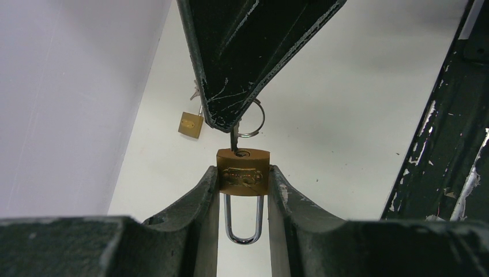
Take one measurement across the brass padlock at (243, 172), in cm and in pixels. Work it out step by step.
Real size ~ 2.8 cm
Opposite edges: (243, 148), (243, 195)
Size in pixels = 195 - 148 = 47 px
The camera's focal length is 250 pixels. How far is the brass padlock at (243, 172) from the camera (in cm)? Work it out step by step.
Depth = focal length * real size / size in pixels = 250 * 2.8 / 47 = 14.9 cm
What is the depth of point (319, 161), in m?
0.388
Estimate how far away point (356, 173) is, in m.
0.352
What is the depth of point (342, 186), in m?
0.361
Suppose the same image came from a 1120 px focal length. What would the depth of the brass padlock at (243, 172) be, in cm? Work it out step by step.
Depth = focal length * real size / size in pixels = 1120 * 2.8 / 47 = 66.7 cm
